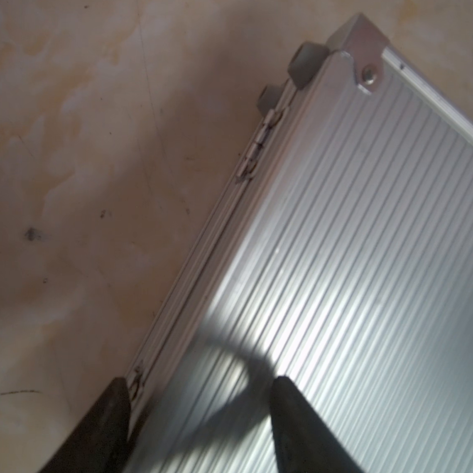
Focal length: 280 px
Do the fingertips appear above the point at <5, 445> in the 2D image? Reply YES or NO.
YES
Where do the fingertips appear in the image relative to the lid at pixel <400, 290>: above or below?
below
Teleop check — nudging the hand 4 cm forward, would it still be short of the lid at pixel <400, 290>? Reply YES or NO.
NO
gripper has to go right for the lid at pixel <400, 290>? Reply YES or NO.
YES
